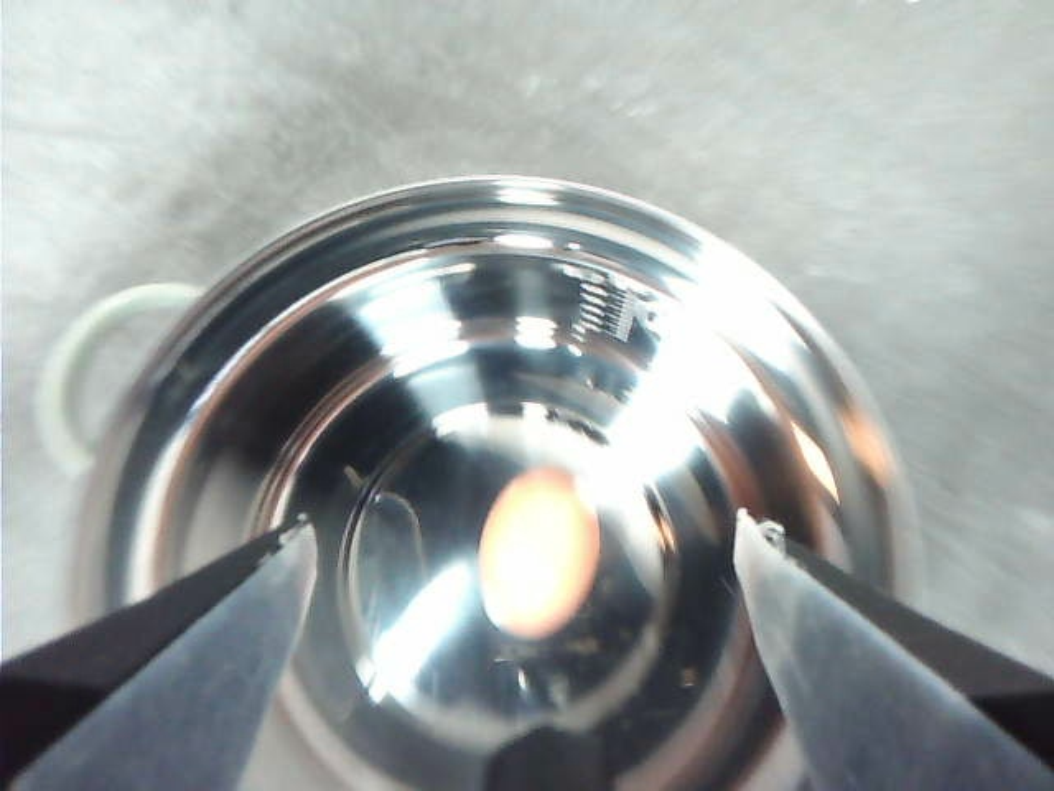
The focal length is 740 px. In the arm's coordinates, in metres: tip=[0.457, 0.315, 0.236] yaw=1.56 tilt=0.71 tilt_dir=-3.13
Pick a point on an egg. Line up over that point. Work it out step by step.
Egg: at (539, 552)
Where the gripper would land: (542, 596)
Error right in the image: about -0.001 m
Error up in the image: about 0.015 m
Image right, in the arm's axes = (cos(yaw), sin(yaw)) = (cos(1.56), sin(1.56)) = (0.011, 1.000)
Image up, in the arm's axes = (-sin(yaw), cos(yaw)) = (-1.000, 0.011)
Move = error right * image right + error up * image up = -0.001 * (0.011, 1.000) + 0.015 * (-1.000, 0.011) = (-0.015, -0.001) m
New position = tip + move = (0.457, 0.315) + (-0.015, -0.001) = (0.442, 0.314) m
Length of the move = sqrt((-0.015)^2 + (-0.001)^2) = 0.015 m
Already lined up (within 0.02 m)? 0.015 < 0.02, so yes
